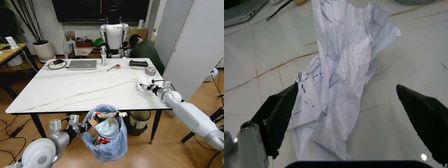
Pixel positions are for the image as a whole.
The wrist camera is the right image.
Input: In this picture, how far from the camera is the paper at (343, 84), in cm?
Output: Maybe 12.9 centimetres.
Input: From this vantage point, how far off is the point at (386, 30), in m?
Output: About 0.133 metres.
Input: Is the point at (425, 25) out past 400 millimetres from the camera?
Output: No.
